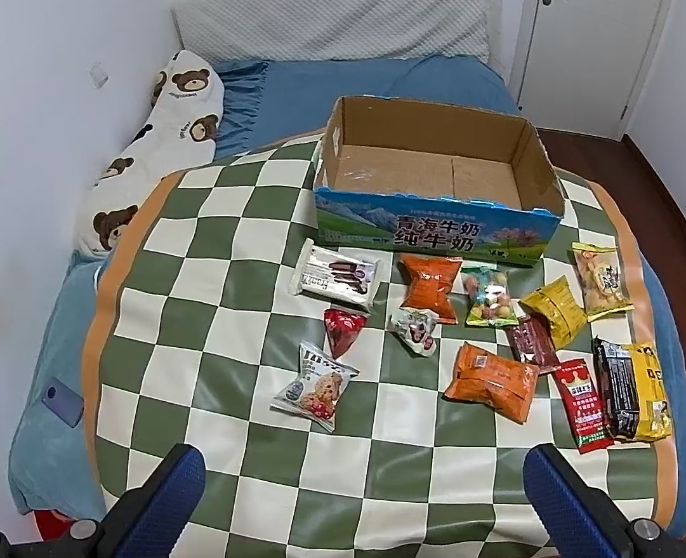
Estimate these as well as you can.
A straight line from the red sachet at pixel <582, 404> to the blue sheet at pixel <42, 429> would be 912 millimetres long.
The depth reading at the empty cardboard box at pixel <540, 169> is 467 millimetres.
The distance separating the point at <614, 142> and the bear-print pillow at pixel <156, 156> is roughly 2677 millimetres.
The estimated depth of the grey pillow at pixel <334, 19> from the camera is 1607 millimetres.
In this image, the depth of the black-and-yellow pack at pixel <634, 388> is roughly 341 millimetres.
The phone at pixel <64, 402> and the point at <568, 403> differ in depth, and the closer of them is the point at <568, 403>.
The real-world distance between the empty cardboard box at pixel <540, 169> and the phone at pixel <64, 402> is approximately 935 millimetres.
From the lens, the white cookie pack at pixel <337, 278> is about 438 millimetres away.
